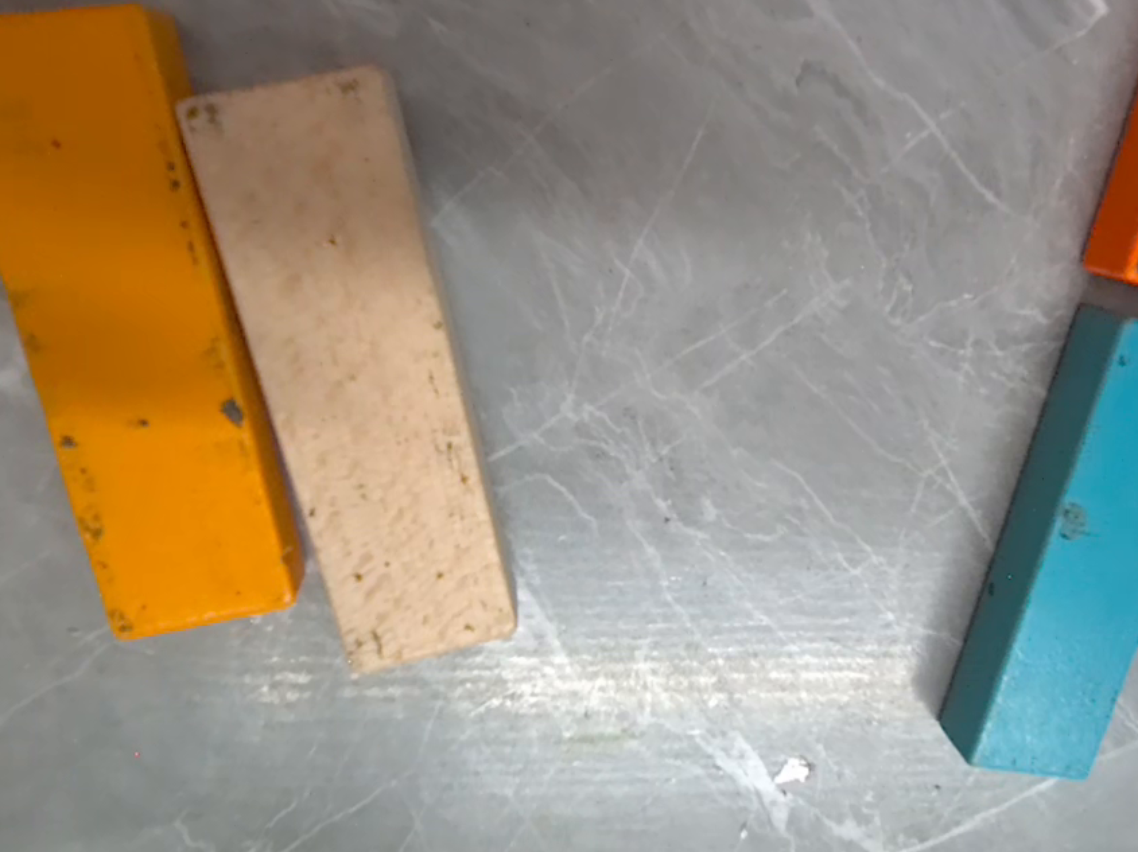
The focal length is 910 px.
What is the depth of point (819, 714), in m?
0.193
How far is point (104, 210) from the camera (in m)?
0.129
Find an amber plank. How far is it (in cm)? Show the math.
Location: (108, 315)
Opposite edges: (21, 338), (226, 286)
Apparent span = sqrt((226 - 21)^2 + (338 - 286)^2) = 211 px
Physical span ≈ 3.0 cm
Depth = focal length * physical span / apparent span = 910 * 3.0 / 211 = 12.9 cm
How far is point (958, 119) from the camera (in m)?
0.164
